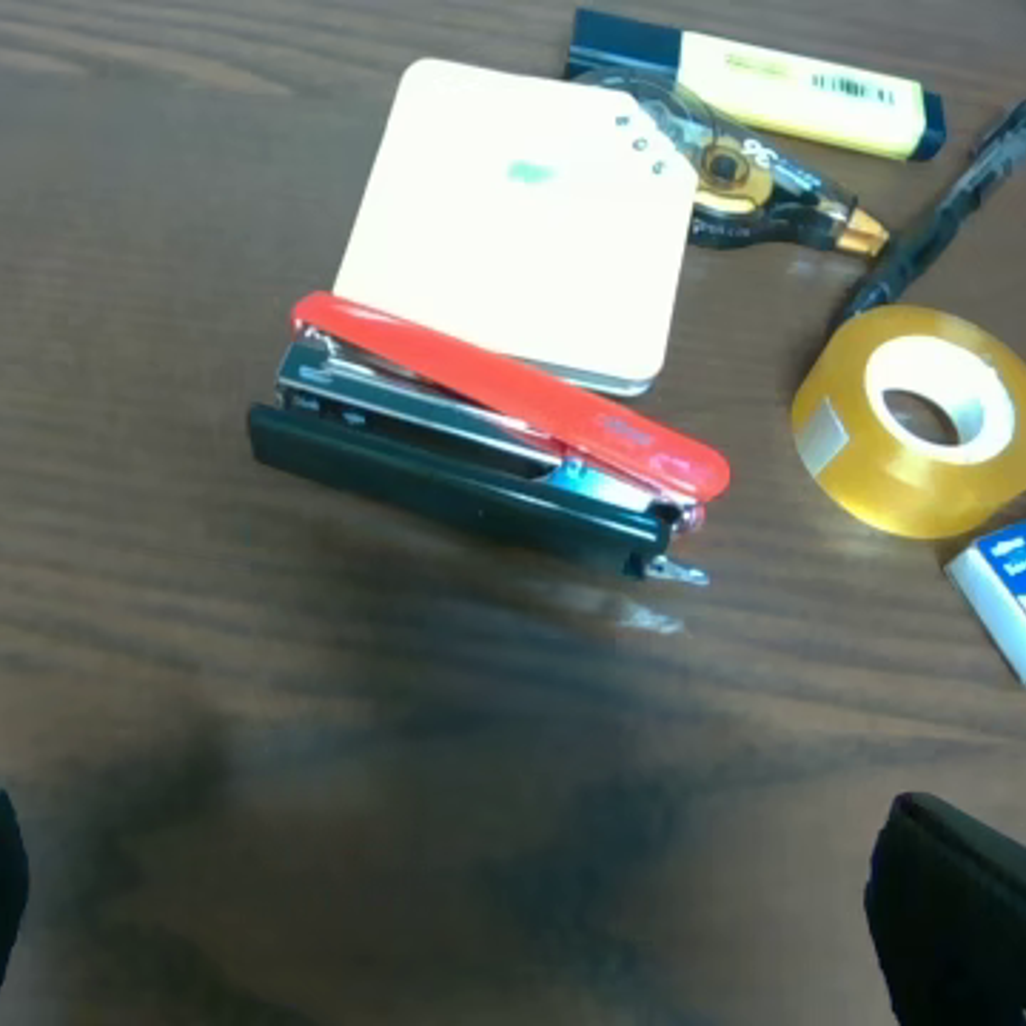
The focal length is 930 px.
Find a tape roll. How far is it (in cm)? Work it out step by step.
Pixel: (924, 488)
Opposite edges: (835, 336), (1002, 504)
Size in pixels = √((1002 − 835)² + (504 − 336)²) = 237 px
Actual size ≈ 5.3 cm
Depth = focal length × actual size / size in pixels = 930 × 5.3 / 237 = 20.8 cm
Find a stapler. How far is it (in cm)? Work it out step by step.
Pixel: (423, 423)
Opposite edges: (281, 373), (702, 514)
Size in pixels = √((702 − 281)² + (514 − 373)²) = 444 px
Actual size ≈ 9.6 cm
Depth = focal length × actual size / size in pixels = 930 × 9.6 / 444 = 20.1 cm
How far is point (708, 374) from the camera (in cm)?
23.4
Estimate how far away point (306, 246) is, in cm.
24.3
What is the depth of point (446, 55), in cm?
28.5
